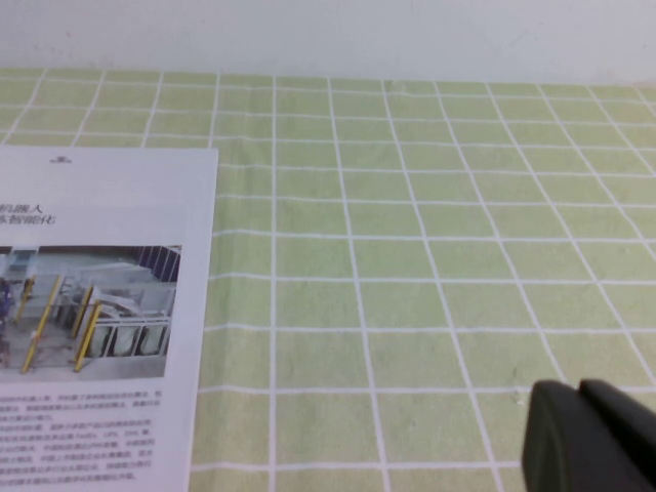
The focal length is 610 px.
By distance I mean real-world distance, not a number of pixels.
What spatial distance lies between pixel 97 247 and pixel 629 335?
0.997ft

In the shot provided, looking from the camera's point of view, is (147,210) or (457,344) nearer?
(457,344)

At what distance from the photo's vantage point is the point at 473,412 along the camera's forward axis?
11.54 inches

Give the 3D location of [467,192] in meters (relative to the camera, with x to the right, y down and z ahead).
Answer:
(0.103, -0.050, 0.438)

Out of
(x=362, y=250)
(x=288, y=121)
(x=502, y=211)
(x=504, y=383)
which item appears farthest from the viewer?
(x=288, y=121)

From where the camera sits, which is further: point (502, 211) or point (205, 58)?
point (205, 58)

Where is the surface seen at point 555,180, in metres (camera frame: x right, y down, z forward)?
(0.171, -0.060, 0.457)

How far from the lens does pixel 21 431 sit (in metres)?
0.266

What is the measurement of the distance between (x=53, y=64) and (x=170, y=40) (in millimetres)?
104

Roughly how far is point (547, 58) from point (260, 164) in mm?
306

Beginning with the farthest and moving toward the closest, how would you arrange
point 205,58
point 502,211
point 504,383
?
point 205,58
point 502,211
point 504,383

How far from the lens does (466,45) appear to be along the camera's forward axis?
558mm

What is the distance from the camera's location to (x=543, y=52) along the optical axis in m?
0.570

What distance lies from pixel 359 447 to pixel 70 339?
151 mm

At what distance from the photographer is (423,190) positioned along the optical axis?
0.436 meters

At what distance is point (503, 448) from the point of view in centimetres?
27.9

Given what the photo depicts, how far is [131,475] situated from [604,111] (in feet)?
1.628

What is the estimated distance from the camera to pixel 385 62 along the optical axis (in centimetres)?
56.2

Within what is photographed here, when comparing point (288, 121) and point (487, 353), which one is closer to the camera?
point (487, 353)

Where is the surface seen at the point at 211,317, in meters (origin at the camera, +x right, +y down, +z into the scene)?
(-0.059, 0.029, 0.327)

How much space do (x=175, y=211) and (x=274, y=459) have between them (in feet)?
0.619

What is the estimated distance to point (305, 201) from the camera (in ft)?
1.367

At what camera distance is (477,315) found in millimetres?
344
